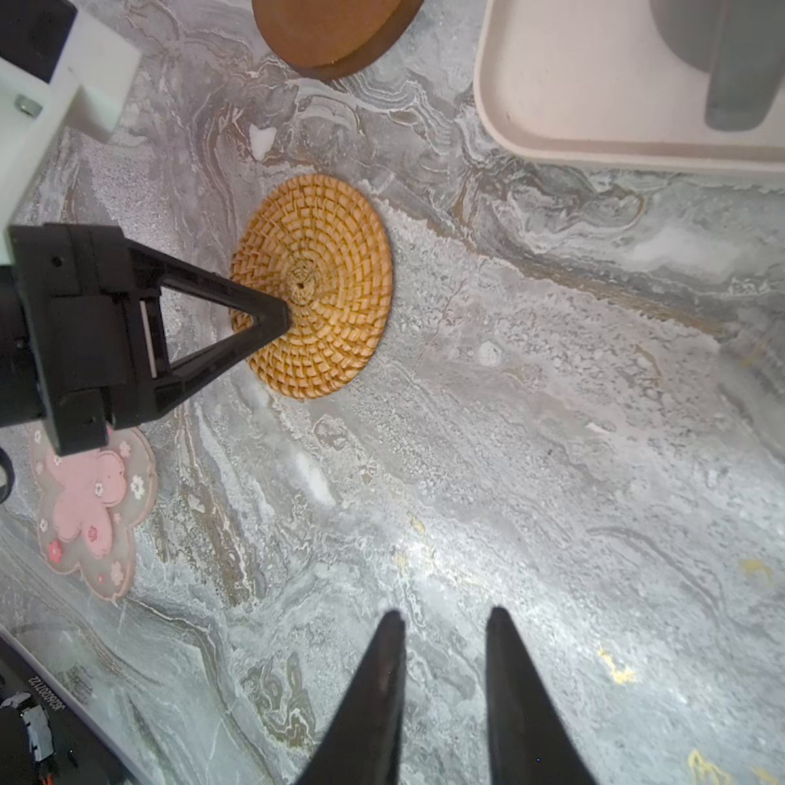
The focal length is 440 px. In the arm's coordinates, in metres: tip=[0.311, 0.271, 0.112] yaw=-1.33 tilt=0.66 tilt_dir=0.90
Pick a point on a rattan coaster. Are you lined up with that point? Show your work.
Rattan coaster: pixel (314, 252)
Going straight down, the gripper lands at: (541, 520)
Gap right in the image: about -0.111 m
Gap up in the image: about 0.118 m
Image right, in the arm's axes = (cos(yaw), sin(yaw)) = (cos(-1.33), sin(-1.33)) = (0.238, -0.971)
Image up, in the arm's axes = (-sin(yaw), cos(yaw)) = (0.971, 0.238)
Move = gap right * image right + gap up * image up = -0.111 * (0.238, -0.971) + 0.118 * (0.971, 0.238) = (0.088, 0.136) m
Goal = tip + move = (0.311, 0.271) + (0.088, 0.136) = (0.399, 0.407) m
Distance to move = sqrt(0.088^2 + 0.136^2) = 0.162 m
Lined up (within 0.02 m)? 0.162 >= 0.02, so no
